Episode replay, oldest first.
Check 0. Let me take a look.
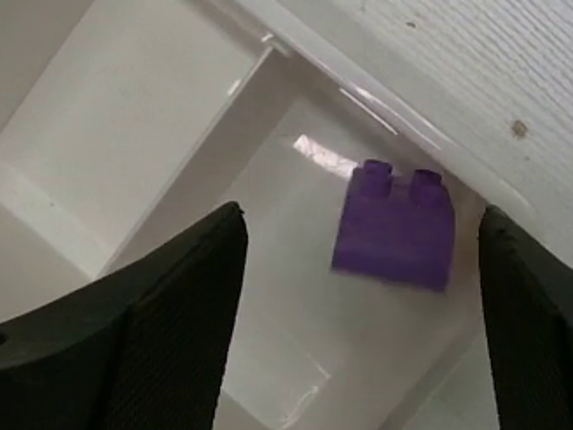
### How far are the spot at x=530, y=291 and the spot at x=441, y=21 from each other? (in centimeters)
17.0 cm

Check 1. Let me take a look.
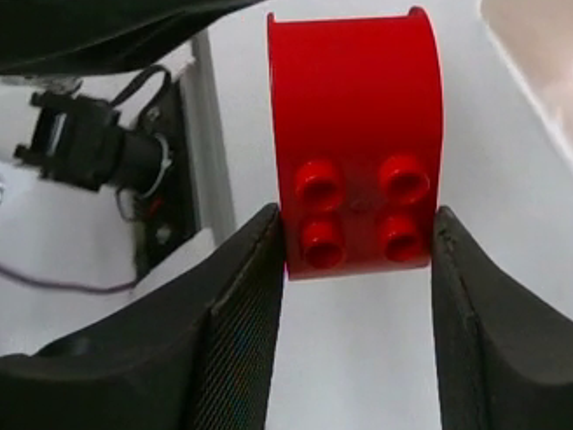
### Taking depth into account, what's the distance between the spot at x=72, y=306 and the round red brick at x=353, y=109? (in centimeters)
75.3 cm

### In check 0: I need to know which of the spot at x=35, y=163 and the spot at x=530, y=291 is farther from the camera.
The spot at x=35, y=163

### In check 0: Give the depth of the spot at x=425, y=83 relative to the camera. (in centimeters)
24.7 cm

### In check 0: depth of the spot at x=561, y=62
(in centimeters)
23.3 cm

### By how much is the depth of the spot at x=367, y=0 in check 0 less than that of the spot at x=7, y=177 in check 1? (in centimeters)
83.6 cm

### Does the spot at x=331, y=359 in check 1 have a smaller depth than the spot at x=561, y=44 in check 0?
Nope

